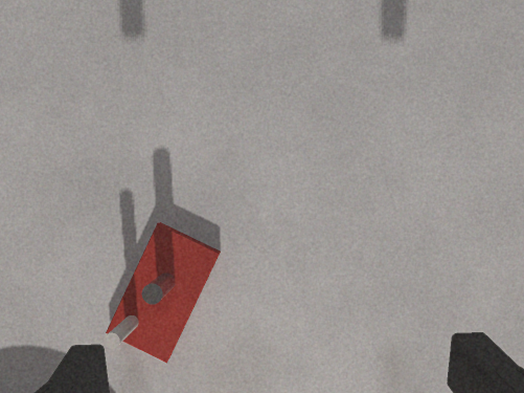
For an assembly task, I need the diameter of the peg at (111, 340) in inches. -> around 0.3 in
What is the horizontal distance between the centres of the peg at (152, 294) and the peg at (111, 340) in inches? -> around 1.1 in
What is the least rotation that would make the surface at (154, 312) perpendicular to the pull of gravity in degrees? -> around 0 deg
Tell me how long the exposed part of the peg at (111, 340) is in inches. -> around 1.2 in
